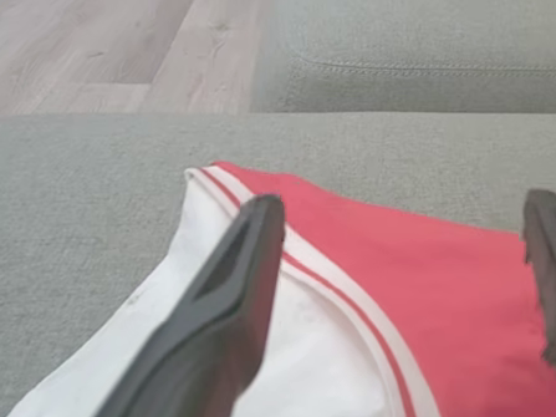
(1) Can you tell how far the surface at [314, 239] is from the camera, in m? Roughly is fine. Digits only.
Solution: 0.26
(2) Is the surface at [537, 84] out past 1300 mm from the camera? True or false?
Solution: False.
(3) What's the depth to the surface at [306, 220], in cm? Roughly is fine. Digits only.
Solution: 27
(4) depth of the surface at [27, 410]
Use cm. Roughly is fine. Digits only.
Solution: 23
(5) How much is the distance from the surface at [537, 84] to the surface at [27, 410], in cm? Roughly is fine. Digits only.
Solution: 52
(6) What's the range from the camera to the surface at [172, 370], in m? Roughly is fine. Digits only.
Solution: 0.07
